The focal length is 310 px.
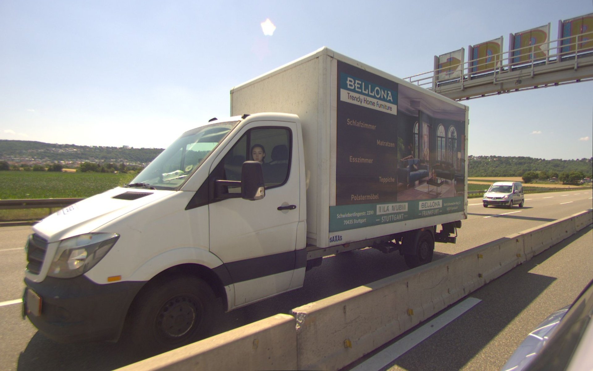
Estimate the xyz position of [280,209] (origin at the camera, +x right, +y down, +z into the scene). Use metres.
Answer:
(-0.13, 0.28, 3.27)

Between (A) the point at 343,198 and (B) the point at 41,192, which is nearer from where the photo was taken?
(A) the point at 343,198

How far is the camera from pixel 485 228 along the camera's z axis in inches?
410

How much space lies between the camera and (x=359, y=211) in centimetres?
388

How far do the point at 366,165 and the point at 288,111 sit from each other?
4.91 feet

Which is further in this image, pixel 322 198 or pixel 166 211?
pixel 322 198

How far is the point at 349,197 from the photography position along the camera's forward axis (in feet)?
12.4

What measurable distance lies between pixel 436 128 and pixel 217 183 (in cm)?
396

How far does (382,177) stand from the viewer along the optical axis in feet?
13.9

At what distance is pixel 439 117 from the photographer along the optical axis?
535 cm

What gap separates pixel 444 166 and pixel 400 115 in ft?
5.35

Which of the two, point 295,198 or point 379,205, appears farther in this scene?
point 379,205

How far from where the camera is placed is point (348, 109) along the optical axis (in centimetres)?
378

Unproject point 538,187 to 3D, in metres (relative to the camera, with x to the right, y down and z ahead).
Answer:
(46.01, 0.98, 57.43)

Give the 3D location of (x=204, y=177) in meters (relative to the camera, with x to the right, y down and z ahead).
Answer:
(-1.02, -0.05, 3.54)

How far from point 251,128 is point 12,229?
960 centimetres

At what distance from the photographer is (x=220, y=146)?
4745mm

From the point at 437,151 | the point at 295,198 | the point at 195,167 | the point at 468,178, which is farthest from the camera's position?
the point at 468,178

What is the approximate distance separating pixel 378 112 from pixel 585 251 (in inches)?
258

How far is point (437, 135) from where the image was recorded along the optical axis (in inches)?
210

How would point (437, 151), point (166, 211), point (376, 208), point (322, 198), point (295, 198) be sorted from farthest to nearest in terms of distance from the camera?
point (437, 151) > point (376, 208) > point (322, 198) > point (295, 198) > point (166, 211)

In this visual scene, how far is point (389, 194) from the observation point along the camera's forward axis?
171 inches

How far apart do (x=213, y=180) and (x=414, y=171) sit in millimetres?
3133
